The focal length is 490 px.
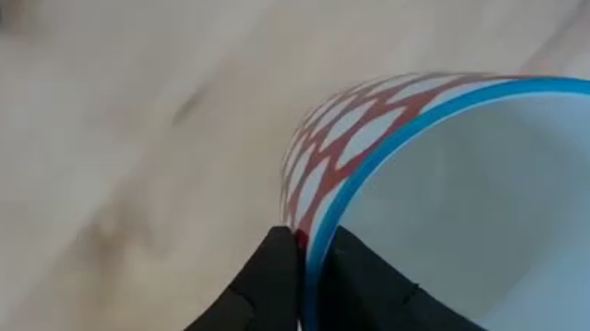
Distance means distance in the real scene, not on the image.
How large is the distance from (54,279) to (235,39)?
0.547ft

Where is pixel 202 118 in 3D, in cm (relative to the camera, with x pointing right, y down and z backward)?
(-5.2, -2.6, -26.4)

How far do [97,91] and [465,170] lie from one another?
18.6cm

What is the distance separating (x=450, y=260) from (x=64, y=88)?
0.200 m

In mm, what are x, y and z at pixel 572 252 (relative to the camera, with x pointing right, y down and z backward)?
(73, 23, -135)

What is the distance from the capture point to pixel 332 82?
28.2 cm

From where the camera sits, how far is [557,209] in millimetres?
136

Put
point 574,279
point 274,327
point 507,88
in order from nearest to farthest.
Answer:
point 274,327 → point 507,88 → point 574,279

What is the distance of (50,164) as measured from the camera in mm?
244

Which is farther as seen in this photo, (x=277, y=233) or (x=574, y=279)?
(x=574, y=279)

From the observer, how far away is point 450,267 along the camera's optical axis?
0.479ft

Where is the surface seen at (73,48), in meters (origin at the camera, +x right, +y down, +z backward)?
(-0.113, -0.060, -0.237)

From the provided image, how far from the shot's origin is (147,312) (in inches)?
10.94

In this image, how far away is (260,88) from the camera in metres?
0.270

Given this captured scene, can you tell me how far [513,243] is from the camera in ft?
0.469

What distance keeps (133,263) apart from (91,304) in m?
0.034

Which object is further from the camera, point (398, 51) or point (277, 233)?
point (398, 51)

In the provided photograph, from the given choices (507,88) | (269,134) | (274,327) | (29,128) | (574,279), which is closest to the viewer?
(274,327)

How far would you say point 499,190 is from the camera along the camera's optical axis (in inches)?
5.63

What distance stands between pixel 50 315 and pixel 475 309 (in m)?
0.228

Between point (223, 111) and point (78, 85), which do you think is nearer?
point (78, 85)

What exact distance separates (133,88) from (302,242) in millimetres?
188

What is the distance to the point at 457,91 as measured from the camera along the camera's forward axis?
9.6 cm
